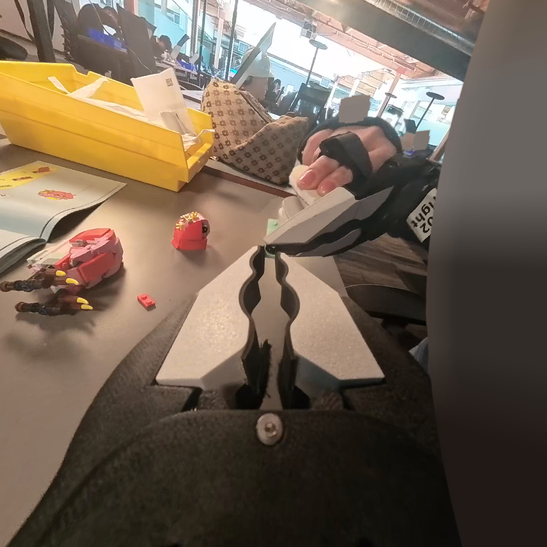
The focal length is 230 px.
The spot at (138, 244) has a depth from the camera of 11 in.
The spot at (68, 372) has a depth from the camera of 6 in.
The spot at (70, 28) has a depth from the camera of 98 in.
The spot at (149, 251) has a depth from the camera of 11 in.
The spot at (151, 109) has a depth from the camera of 19 in.
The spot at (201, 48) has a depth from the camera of 179 in.
